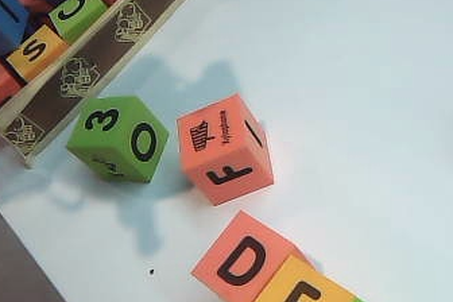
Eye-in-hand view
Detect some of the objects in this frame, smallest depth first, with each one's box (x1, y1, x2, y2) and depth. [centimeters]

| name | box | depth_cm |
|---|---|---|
| red letter block | [178, 94, 274, 205] | 42.0 |
| green letter block | [66, 96, 169, 182] | 47.0 |
| yellow letter block | [7, 26, 67, 82] | 57.6 |

